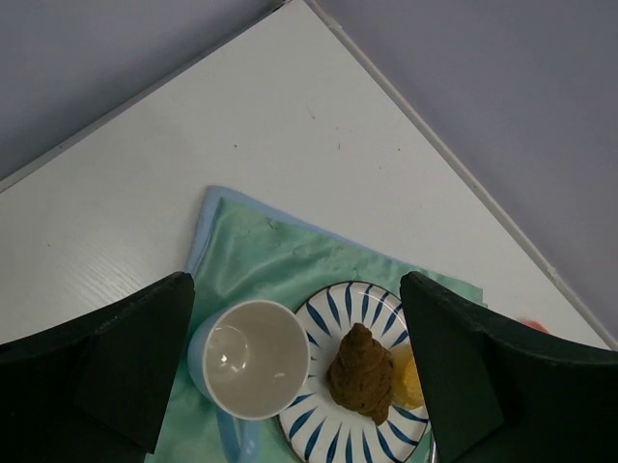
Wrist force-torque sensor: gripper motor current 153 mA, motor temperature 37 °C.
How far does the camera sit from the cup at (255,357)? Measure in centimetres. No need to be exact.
34 cm.

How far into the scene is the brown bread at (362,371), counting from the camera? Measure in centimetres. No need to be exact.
35 cm.

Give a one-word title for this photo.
Breakfast

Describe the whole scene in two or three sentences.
A pale cup and a plate with a blue striped rim sit on a green cloth with a blue edge, on a white surface in a corner. The plate holds a brown, lumpy item and a yellow one. Two dark gripper fingers reach in from the lower left and right.

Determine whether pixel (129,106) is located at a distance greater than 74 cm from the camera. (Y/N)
N.

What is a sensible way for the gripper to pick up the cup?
Grip it gently by its rim or handle and keep it level so it doesn't tip.

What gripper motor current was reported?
The gripper motor current was 153 mA.

